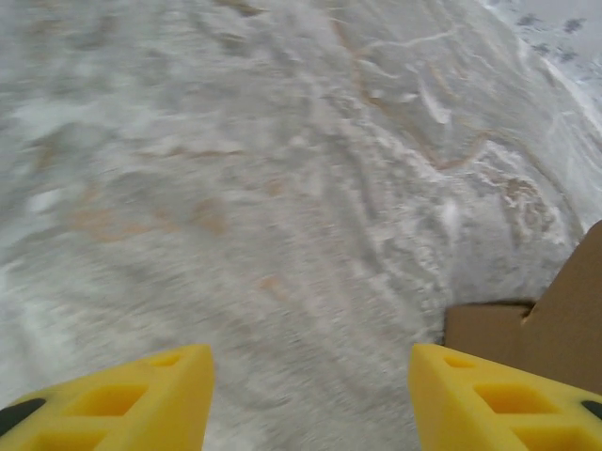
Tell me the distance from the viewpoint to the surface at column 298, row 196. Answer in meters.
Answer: 0.180 m.
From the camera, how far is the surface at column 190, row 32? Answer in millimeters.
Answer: 171 mm.
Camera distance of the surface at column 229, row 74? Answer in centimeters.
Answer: 17.6 cm.
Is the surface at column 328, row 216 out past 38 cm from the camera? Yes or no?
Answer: No.
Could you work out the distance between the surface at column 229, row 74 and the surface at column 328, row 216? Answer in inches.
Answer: 3.3 in.
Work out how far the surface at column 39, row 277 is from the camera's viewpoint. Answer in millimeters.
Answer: 133 mm.
